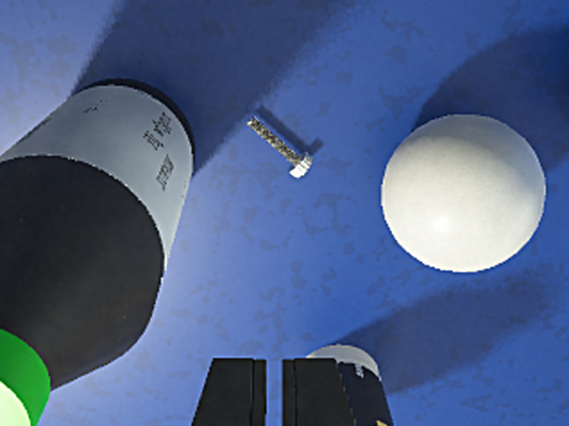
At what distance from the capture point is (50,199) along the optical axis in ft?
0.496

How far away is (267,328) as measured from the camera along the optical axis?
32.2 centimetres

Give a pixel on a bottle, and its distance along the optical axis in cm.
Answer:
(38,276), 13.9 cm

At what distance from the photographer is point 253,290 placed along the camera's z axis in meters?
0.312

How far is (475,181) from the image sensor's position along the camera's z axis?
0.225 metres

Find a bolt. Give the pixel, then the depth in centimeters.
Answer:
(281, 147), 27.3 centimeters

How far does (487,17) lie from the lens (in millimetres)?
261

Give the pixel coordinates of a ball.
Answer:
[464, 192]

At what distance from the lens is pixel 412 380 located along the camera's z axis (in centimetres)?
34.1

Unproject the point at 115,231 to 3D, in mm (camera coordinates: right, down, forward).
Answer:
(-44, 5, 157)

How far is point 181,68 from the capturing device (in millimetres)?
265

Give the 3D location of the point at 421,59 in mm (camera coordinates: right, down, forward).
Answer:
(60, -67, 268)

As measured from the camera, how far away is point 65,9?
25.3 cm
